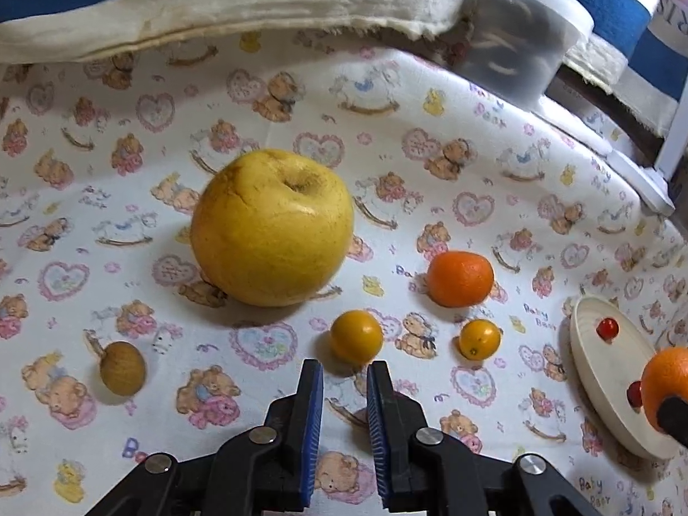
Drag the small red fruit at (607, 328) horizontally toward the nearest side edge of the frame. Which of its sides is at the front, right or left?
right

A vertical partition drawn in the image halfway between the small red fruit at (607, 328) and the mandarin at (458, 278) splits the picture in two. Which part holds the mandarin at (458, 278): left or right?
left

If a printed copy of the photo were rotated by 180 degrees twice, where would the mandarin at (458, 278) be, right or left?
right

